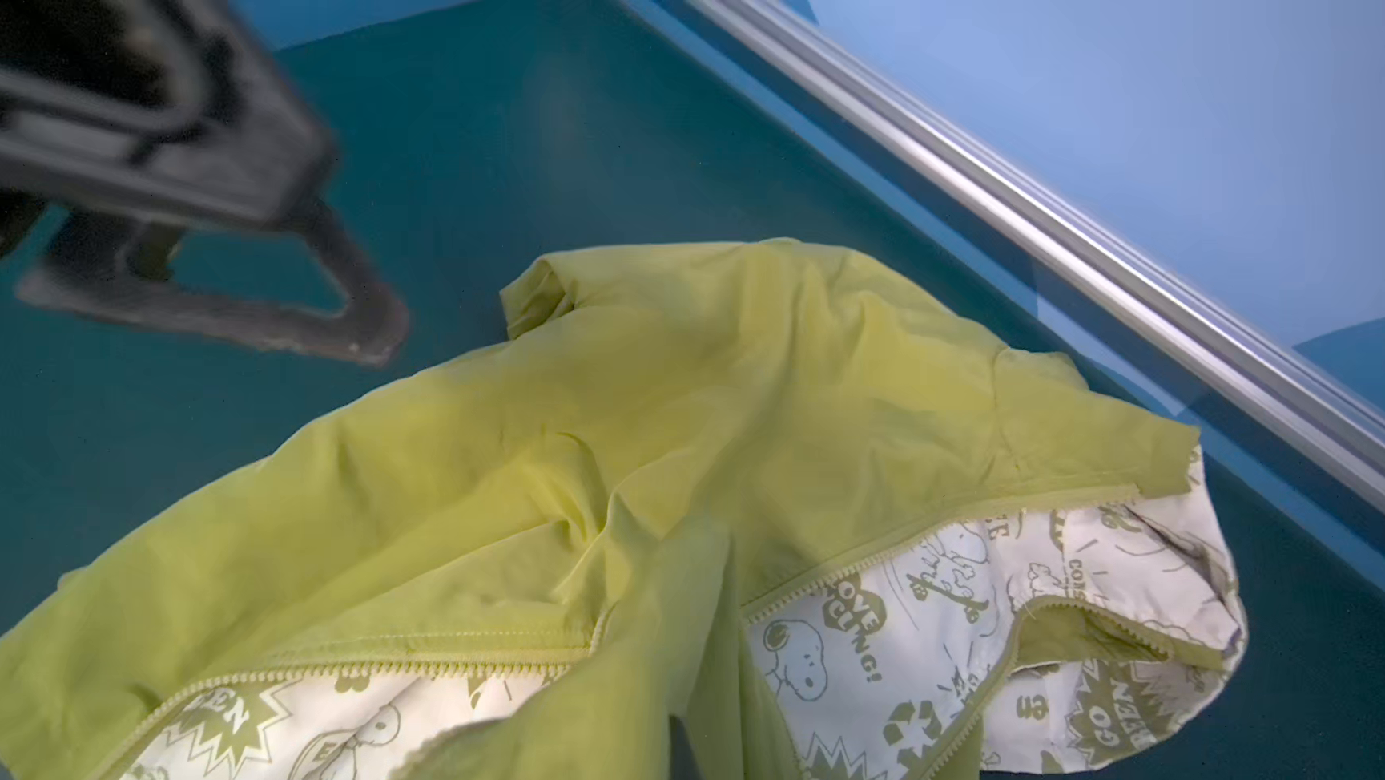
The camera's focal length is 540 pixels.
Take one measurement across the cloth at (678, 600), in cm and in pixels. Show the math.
Physical size ~ 54.8 cm
Edges: (43, 604), (1236, 598)
Size in pixels = sqrt((1236 - 43)**2 + (604 - 598)**2) = 1193 px
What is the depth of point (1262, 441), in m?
0.366
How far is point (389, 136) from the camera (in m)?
0.461
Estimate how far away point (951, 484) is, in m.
0.279
